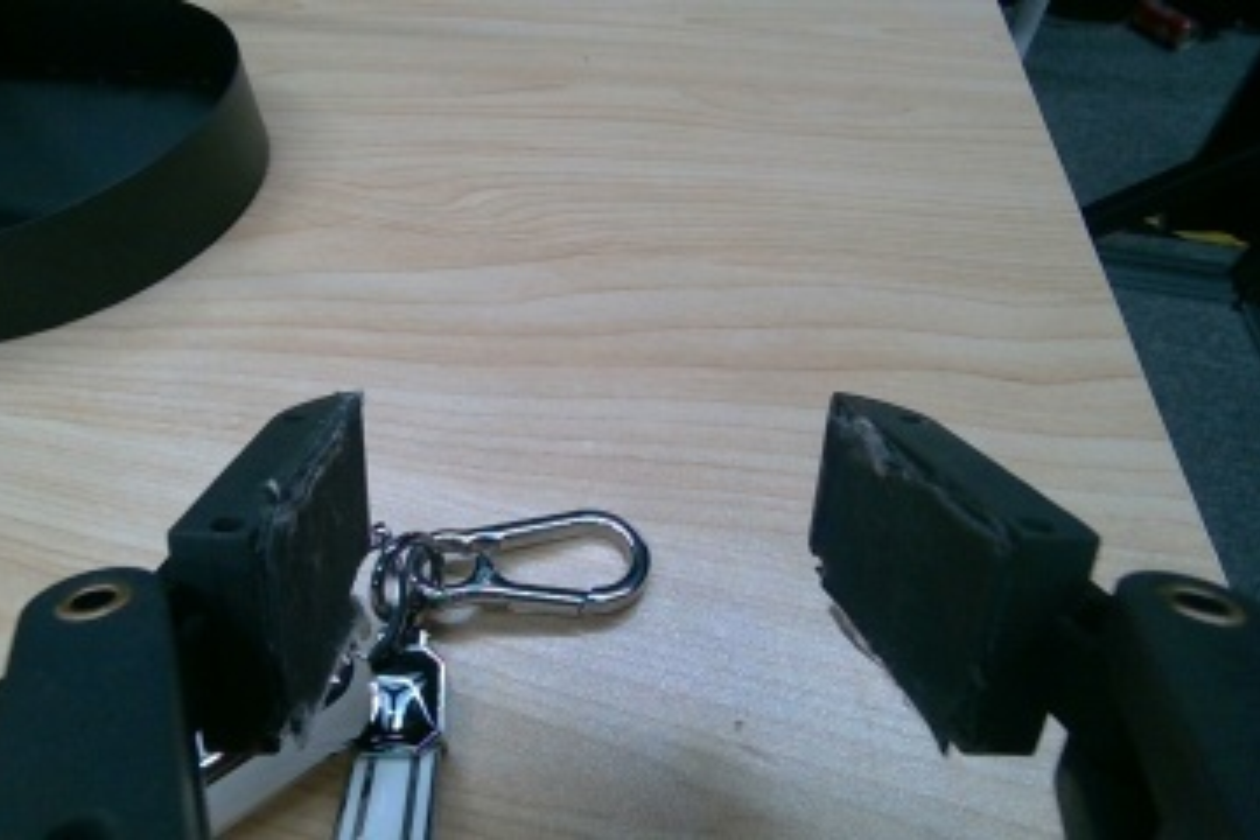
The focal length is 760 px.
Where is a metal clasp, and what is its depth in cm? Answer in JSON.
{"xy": [488, 589], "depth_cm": 14.1}
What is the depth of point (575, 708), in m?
0.131
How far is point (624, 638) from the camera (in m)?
0.139
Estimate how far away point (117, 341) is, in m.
0.201
